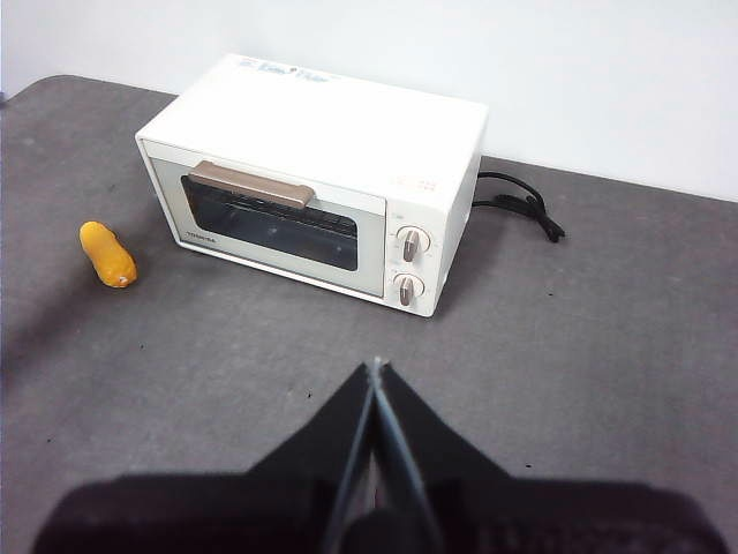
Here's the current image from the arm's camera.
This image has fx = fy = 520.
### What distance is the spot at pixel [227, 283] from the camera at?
0.703 metres

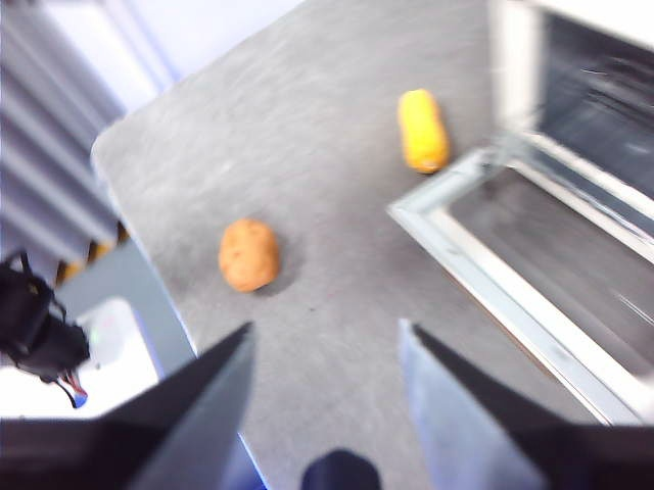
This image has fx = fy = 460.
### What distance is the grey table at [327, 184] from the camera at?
0.578 metres

